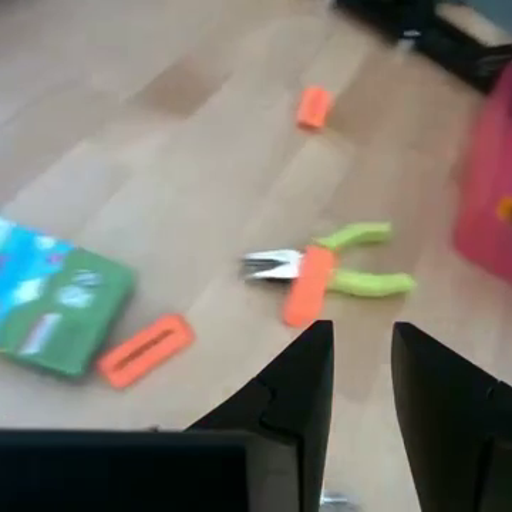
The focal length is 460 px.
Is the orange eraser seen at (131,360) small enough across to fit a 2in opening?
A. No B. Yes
B
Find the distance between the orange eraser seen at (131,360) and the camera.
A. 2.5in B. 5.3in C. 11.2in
C
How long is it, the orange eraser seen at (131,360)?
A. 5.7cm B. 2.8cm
A
